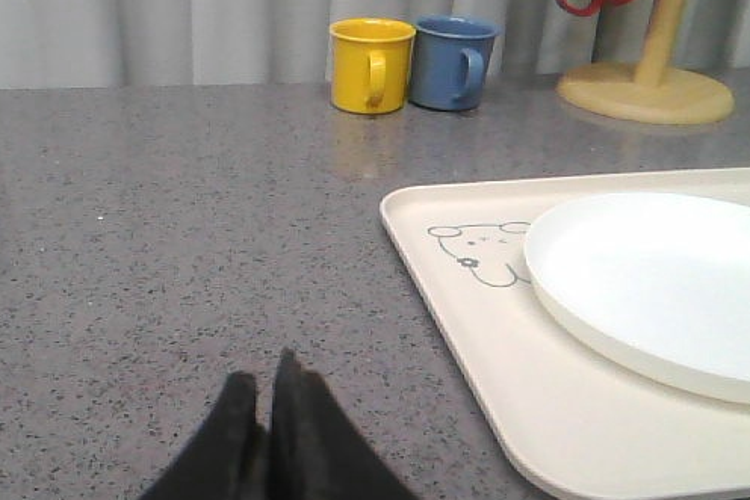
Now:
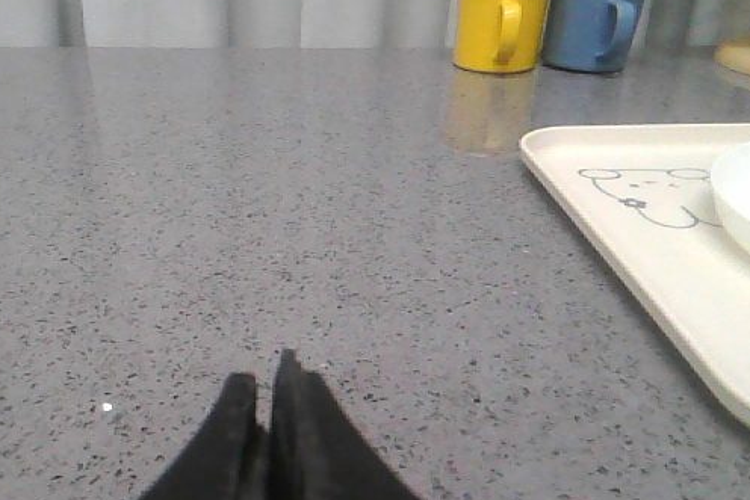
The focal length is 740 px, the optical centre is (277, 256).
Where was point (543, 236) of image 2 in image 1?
[395, 300]
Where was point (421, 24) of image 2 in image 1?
[303, 61]
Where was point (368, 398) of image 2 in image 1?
hidden
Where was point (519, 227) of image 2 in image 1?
[376, 291]
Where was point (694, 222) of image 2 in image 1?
[514, 280]
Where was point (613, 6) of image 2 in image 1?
[464, 56]
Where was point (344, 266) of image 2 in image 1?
[231, 343]
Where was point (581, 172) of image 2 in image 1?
[430, 231]
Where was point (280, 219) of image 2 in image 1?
[177, 295]
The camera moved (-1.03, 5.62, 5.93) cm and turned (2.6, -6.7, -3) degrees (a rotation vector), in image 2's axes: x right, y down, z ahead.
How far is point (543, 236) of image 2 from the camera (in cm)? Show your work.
In image 1: (395, 300)
Lens distortion: small
Corrected for the turn = (395, 300) rotated by (-2.6, 6.7, 3) degrees = (483, 344)
Shift in y = 344 - 236 = 108 px
Pixels from centre = 344 - 256 = 88 px
Depth = (focal length * move down - pixels from centre * move ahead) / shift = (740 * 5.62 - 88 * 5.93) / 108 = (4158.8 - 521.84) / 108 = 3636.96 / 108 = 33.7 cm
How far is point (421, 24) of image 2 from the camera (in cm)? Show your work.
In image 1: (303, 61)
Lens distortion: small
Corrected for the turn = (303, 61) rotated by (-2.6, 6.7, 3) degrees = (399, 98)
Shift in y = 98 - 24 = 74 px
Pixels from centre = 98 - 256 = -158 px
Depth = (focal length * move down - pixels from centre * move ahead) / shift = (740 * 5.62 - (-158) * 5.93) / 74 = (4158.8 - (-936.94)) / 74 = 5095.74 / 74 = 68.9 cm
